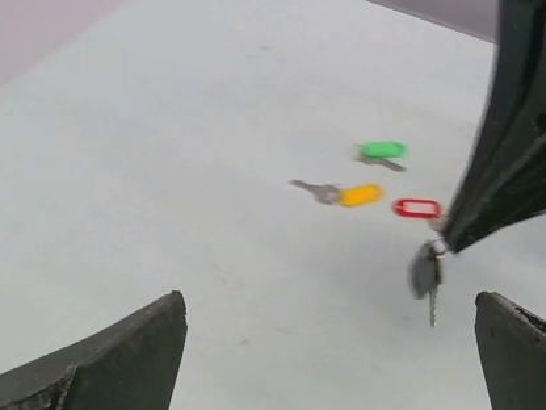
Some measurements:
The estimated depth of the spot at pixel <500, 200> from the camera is 9.0 in.
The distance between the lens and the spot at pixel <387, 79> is 25.5 in.
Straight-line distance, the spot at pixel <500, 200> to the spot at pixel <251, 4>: 24.6 in.
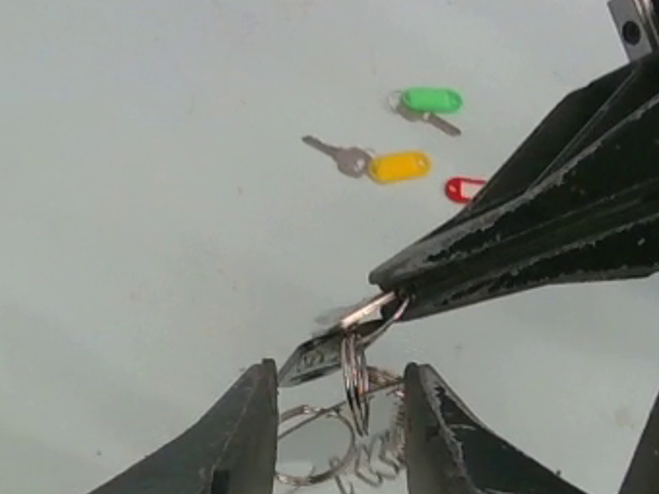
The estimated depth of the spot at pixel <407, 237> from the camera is 21.6 in.
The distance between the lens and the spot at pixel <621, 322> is 21.2 in.
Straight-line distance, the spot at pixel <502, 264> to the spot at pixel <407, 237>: 15.4 in.
